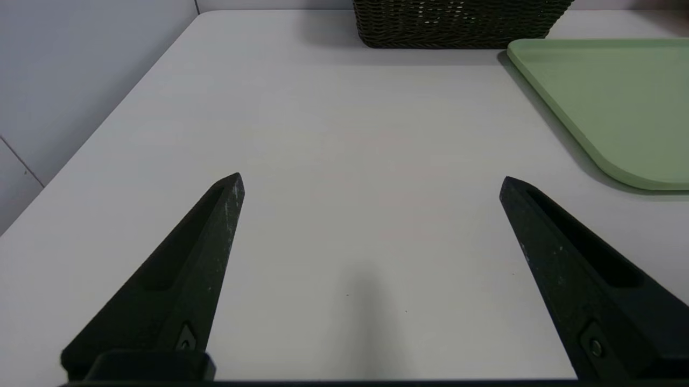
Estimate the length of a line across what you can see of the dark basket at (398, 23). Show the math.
True size: about 23.8 cm
Edge pixels: (357, 24), (553, 24)
Size in pixels = 553 - 357 = 196 px
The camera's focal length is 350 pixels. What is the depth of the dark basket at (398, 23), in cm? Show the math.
Distance from the camera = focal length * true size / size in pixels = 350 * 23.8 / 196 = 42.5 cm
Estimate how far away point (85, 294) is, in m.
0.196
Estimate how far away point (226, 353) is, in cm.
17.2
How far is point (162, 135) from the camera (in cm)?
30.7
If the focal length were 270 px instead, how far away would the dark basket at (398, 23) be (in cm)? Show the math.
Distance from the camera = focal length * true size / size in pixels = 270 * 23.8 / 196 = 32.8 cm
